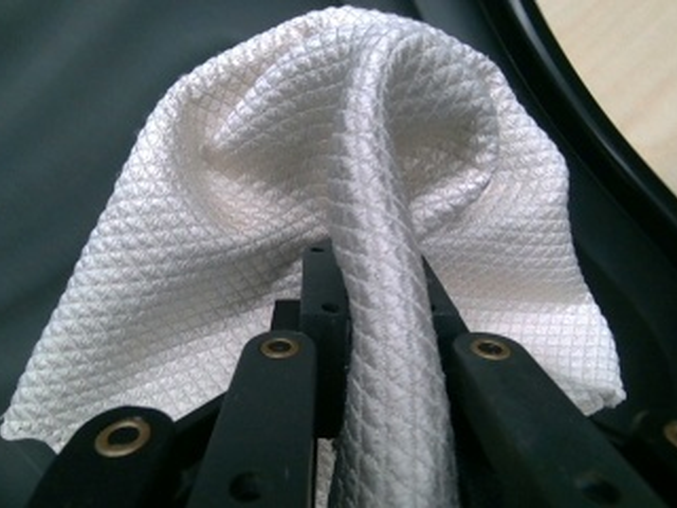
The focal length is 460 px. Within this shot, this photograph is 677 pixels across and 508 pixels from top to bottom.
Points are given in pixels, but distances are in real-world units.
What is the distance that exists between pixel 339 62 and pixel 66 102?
216mm

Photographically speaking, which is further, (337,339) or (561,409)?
(337,339)

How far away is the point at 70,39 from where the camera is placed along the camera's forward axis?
0.256 m

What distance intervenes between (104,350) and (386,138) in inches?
4.11

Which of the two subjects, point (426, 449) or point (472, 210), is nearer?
point (426, 449)

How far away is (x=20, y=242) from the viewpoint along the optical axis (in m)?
0.236

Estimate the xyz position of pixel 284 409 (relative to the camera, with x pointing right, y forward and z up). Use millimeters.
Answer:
(-7, 60, -20)

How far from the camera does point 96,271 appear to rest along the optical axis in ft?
0.425

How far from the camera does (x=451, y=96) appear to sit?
0.123 metres

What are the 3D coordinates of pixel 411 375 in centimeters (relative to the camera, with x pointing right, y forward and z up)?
(1.2, 7.4, -2.0)

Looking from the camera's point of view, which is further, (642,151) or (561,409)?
(642,151)

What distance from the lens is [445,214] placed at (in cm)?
14.8

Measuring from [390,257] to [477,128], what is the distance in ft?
0.229

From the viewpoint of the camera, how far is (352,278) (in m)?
0.089

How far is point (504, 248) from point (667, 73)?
0.885 ft

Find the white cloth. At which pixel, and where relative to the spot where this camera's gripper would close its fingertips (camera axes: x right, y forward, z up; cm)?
[337, 200], offset (-0.5, -1.8, 1.9)

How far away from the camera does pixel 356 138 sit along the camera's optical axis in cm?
9.4

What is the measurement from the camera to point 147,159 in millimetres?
129
